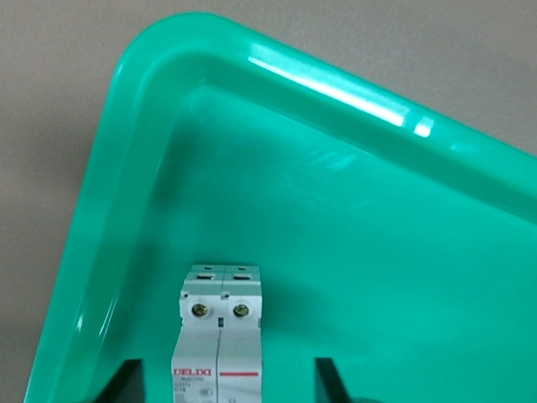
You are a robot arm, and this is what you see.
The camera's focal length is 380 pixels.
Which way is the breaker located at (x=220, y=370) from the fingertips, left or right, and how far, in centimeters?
Left: 0.2 centimeters.
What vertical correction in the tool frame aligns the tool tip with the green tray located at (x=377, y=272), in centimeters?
Up: 3.5 centimeters.
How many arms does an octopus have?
Eight
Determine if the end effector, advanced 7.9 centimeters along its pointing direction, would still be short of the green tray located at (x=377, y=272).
Nope.
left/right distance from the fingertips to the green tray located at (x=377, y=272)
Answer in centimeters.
Right: 7.8 centimeters.
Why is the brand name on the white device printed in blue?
It's printed in red, not blue.
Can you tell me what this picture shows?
A white DELIXI circuit breaker sits in a shiny green tray on a grey-brown surface, with dark gripper fingers on either side of it.
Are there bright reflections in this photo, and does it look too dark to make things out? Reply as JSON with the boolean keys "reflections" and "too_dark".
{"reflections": true, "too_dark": false}
